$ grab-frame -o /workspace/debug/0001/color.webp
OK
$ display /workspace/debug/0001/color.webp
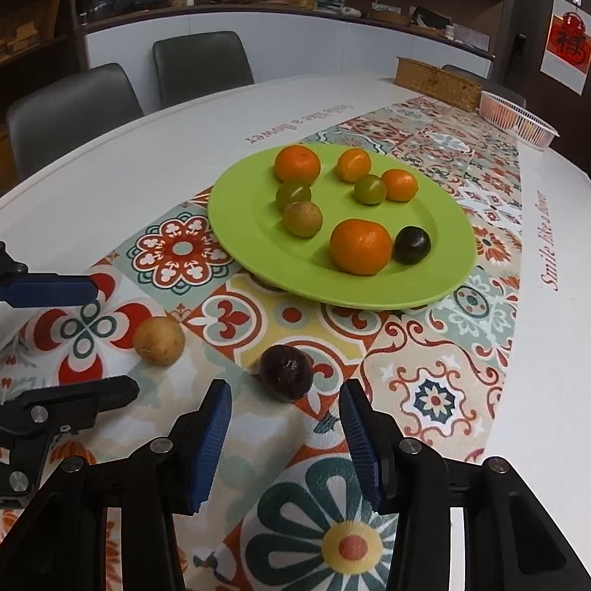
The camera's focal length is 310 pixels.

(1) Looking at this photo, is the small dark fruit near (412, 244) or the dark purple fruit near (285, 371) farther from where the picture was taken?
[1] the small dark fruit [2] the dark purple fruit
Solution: 1
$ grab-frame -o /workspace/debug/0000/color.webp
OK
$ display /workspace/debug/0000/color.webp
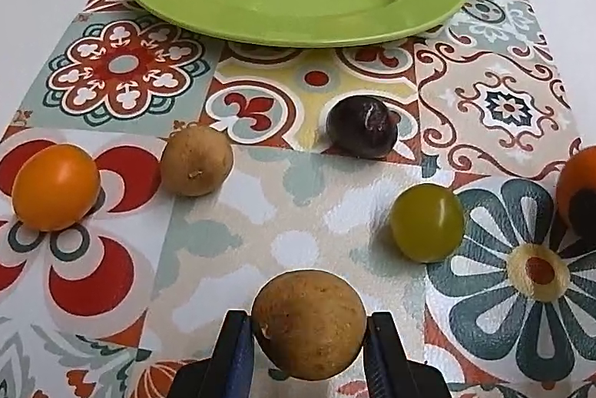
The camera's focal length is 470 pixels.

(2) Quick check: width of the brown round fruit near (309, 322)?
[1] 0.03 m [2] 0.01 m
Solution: 1
